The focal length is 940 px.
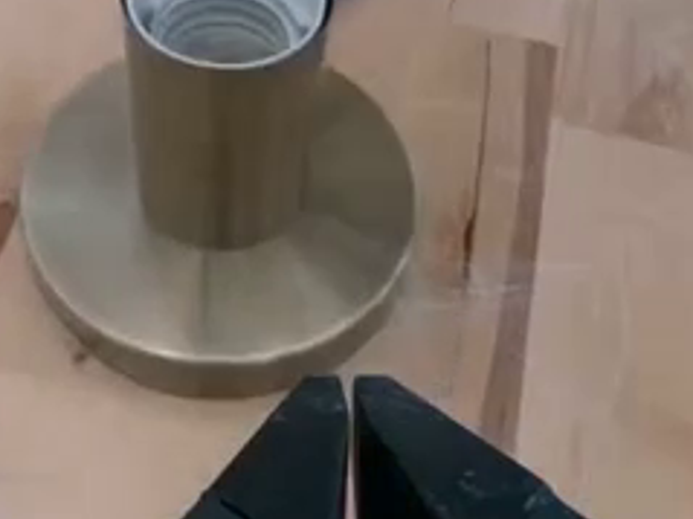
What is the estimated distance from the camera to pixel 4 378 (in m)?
0.220

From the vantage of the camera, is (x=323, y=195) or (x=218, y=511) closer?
(x=218, y=511)

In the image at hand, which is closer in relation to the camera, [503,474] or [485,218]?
[503,474]

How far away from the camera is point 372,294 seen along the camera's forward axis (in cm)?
23.0

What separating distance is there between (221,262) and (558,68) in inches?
5.16

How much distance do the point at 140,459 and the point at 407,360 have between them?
0.070m

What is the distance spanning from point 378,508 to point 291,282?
138 mm

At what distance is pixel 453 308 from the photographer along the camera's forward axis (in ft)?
0.810

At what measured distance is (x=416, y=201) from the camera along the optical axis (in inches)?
10.33

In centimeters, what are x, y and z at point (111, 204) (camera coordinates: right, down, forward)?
(-6.0, -1.4, 23.6)

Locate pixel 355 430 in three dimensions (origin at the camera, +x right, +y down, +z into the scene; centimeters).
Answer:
(0.1, 1.7, 9.6)

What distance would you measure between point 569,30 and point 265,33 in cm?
14.5

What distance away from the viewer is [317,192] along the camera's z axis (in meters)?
0.243

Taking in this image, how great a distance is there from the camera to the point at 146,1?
0.611 feet

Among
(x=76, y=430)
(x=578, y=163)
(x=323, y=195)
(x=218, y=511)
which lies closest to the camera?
(x=218, y=511)

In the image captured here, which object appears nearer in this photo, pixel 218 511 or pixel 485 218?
pixel 218 511

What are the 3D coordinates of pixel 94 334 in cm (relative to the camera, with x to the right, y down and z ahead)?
(-6.0, 1.8, 22.0)

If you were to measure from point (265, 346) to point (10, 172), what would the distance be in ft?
0.296

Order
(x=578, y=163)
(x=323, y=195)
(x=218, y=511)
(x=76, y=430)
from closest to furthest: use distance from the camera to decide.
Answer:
(x=218, y=511), (x=76, y=430), (x=323, y=195), (x=578, y=163)

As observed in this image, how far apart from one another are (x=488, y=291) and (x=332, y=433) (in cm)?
16.9

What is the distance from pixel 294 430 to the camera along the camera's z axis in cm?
8.7

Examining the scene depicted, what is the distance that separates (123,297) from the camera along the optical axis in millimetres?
222

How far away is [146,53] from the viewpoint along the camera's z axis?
0.182 meters
